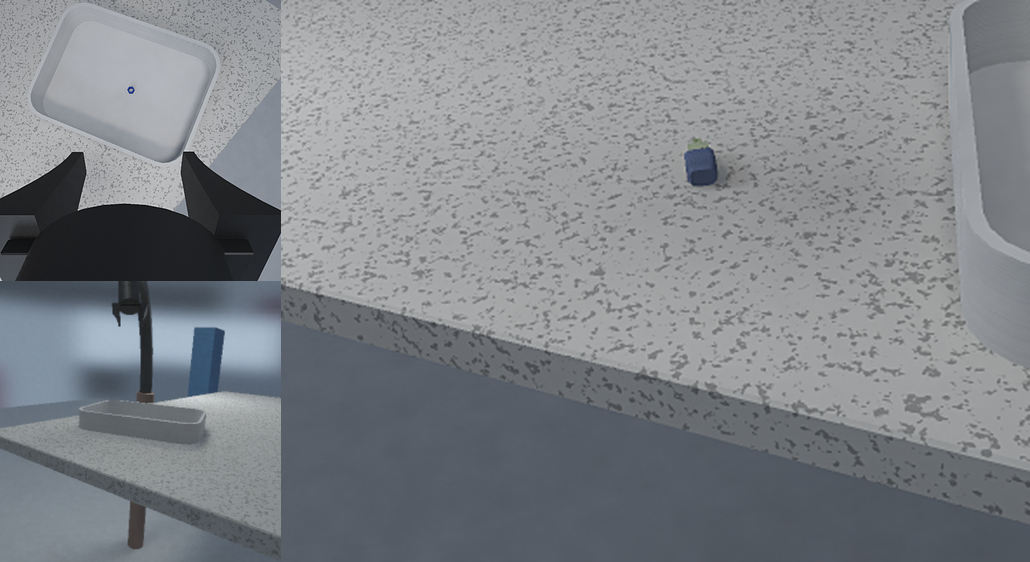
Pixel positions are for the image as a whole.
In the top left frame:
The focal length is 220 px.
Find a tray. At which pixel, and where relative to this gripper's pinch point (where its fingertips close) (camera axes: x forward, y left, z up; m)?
[104, 73], offset (0.300, 0.069, 0.150)

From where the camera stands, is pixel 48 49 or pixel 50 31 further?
pixel 50 31

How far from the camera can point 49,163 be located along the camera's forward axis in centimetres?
43.4

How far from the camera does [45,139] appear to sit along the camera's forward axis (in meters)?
0.440

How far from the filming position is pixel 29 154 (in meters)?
0.439

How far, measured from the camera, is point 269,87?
41.8 centimetres

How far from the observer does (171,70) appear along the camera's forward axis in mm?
432

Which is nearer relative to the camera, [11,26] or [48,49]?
[48,49]

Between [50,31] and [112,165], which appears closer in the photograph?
[112,165]

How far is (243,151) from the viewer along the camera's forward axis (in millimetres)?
1231

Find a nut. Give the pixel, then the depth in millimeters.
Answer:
(131, 87), 430 millimeters

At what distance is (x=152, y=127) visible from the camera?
0.424 metres

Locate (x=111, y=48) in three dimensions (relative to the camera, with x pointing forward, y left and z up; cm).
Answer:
(44.5, 6.0, 19.1)

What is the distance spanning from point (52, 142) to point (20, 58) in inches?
7.76

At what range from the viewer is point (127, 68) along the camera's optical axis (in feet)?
1.438

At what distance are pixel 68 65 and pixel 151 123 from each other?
21.3 centimetres

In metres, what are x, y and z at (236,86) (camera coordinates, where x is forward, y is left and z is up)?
(0.423, -0.188, 0.106)

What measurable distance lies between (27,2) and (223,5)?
0.417 meters

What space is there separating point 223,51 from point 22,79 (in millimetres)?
420
